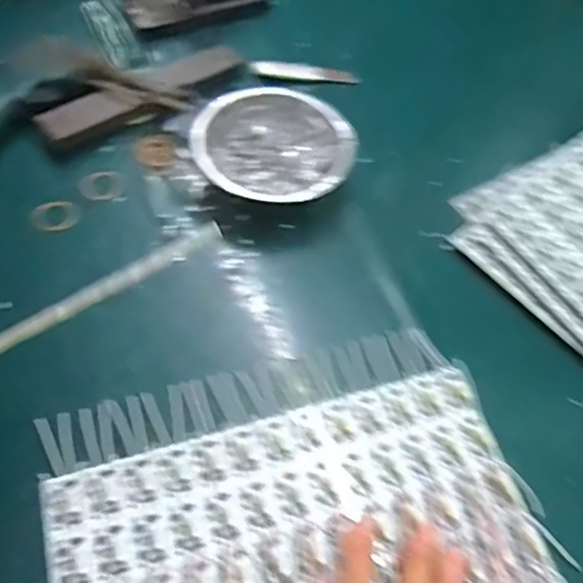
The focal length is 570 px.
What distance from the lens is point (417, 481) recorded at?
37.8cm

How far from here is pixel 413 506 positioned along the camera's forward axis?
0.369 metres

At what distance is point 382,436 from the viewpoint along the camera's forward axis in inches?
15.39

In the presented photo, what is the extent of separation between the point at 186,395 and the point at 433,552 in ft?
0.603

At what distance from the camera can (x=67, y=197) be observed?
0.477m

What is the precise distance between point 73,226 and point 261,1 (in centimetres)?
33.1

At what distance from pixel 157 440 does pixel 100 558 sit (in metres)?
0.075

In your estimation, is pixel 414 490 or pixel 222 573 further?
pixel 414 490

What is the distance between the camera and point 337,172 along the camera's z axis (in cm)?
47.6

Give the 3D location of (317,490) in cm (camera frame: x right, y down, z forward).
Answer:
(1.7, 12.8, 37.0)

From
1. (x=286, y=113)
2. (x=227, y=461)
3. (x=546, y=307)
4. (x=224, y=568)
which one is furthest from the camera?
(x=286, y=113)

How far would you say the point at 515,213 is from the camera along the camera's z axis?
1.516 ft

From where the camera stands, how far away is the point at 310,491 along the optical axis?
1.210ft

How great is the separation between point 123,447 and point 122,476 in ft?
0.058

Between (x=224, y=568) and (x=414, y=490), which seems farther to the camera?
(x=414, y=490)

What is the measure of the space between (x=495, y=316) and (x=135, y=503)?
293 millimetres

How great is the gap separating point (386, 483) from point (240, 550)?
4.01 inches

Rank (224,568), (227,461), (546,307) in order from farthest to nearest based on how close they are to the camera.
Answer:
(546,307), (227,461), (224,568)

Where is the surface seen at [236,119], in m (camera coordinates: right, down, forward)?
(-0.048, -0.151, 0.506)

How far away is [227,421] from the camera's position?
1.271 feet

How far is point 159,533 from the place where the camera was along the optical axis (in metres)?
0.350

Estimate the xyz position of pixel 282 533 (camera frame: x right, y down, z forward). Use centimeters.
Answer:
(-0.6, 15.0, 35.6)

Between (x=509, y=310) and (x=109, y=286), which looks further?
(x=509, y=310)
